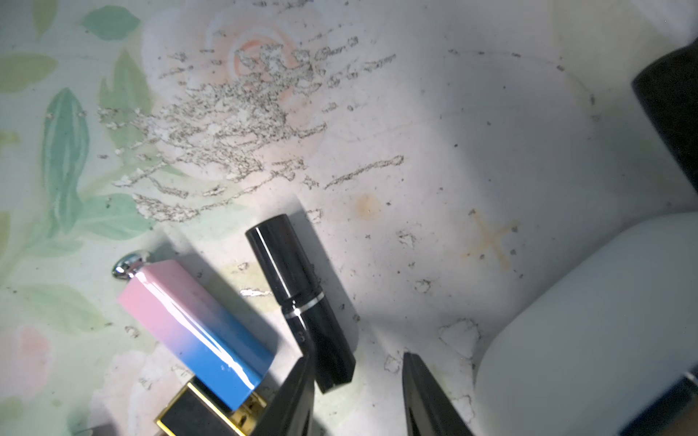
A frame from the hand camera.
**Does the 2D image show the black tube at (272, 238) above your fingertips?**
yes

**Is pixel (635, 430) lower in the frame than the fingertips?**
yes

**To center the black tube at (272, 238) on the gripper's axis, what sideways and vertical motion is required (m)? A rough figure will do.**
left: 0.03m and up: 0.04m

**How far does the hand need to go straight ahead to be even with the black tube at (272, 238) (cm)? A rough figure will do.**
about 3cm

